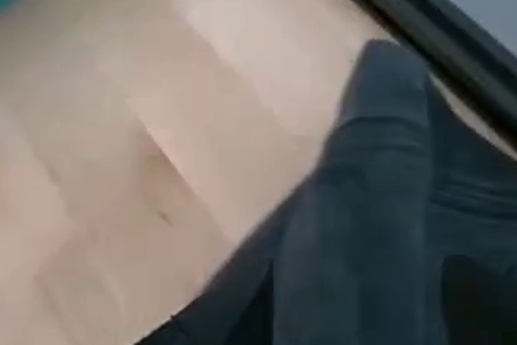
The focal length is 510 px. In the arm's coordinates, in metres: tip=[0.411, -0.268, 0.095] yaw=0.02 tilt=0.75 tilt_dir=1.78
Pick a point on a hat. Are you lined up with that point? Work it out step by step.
Hat: at (386, 201)
Going straight down, the gripper lands at: (360, 303)
Error right in the image ≈ 0.010 m
Error up in the image ≈ 0.030 m
Image right, in the arm's axes = (cos(yaw), sin(yaw)) = (cos(0.02), sin(0.02)) = (1.000, 0.020)
Image up, in the arm's axes = (-sin(yaw), cos(yaw)) = (-0.020, 1.000)
Move = error right × image right + error up × image up = 0.010 × (1.000, 0.020) + 0.030 × (-0.020, 1.000) = (0.009, 0.030) m
Goal = tip + move = (0.411, -0.268) + (0.009, 0.030) = (0.420, -0.238) m
Length of the move = √(0.009² + 0.030²) = 0.031 m
Lined up (within 0.02 m)? 0.031 ≥ 0.02, so no
